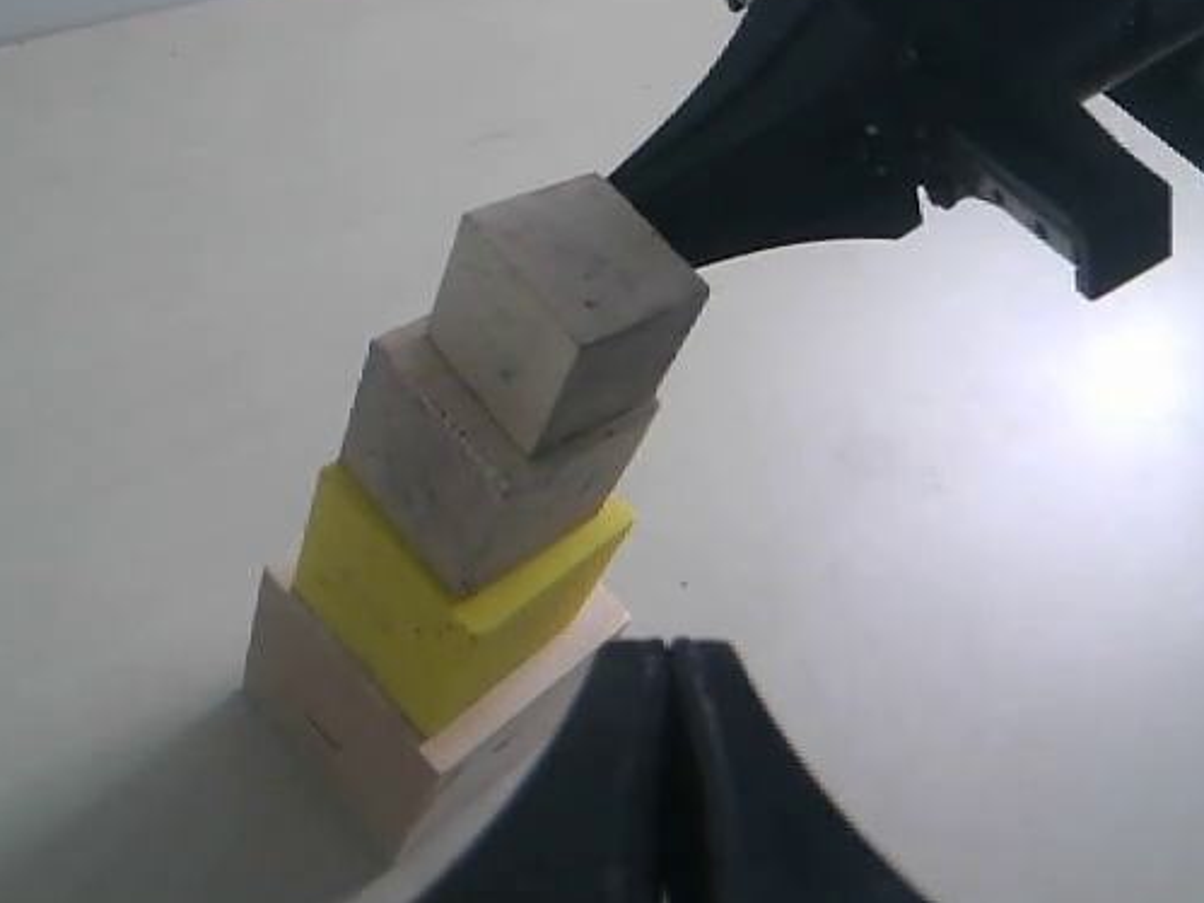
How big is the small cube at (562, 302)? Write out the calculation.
True span: about 5.3 cm
Endpoints: (475, 390), (646, 220)
Apparent span = sqrt((646 - 475)^2 + (390 - 220)^2) = 241 px
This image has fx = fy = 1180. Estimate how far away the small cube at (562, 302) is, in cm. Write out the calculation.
Depth = focal length * true span / apparent span = 1180 * 5.3 / 241 = 26.0 cm
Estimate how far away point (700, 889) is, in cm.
8.1
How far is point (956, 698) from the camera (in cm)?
49.5
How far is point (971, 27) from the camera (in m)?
0.241
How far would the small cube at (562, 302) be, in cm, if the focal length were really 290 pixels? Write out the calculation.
Depth = focal length * true span / apparent span = 290 * 5.3 / 241 = 6.4 cm
